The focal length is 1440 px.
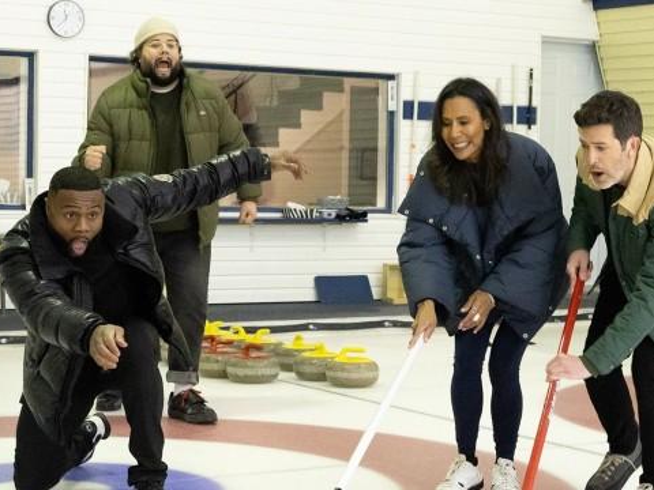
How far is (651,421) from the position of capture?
4.20m

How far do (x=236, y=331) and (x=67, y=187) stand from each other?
13.0 ft

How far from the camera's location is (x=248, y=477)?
16.0ft

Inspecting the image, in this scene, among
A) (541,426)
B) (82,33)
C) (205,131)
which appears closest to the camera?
(541,426)

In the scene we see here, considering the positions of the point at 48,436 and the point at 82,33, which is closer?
the point at 48,436

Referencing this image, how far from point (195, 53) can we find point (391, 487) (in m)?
7.35

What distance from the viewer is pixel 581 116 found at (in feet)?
13.4

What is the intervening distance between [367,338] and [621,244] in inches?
214

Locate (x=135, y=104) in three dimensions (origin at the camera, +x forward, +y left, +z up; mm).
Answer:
(6029, 803, 592)

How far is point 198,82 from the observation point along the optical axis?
611cm

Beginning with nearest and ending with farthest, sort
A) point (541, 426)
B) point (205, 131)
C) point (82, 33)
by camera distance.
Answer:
point (541, 426) < point (205, 131) < point (82, 33)

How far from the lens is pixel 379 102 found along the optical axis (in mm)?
12669

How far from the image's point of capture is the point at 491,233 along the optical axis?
4501 mm

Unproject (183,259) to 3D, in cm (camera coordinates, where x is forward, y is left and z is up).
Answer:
(598, 60, -6)

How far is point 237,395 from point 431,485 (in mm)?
2121

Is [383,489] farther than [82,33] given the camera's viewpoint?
No

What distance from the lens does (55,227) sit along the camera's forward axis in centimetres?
419

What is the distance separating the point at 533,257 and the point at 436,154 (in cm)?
44

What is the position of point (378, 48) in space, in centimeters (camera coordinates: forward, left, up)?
(1245, -44, 171)

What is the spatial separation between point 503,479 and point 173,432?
5.47 feet

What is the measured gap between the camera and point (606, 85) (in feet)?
44.2

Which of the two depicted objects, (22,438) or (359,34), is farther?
(359,34)

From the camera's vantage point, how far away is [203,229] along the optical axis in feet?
19.7
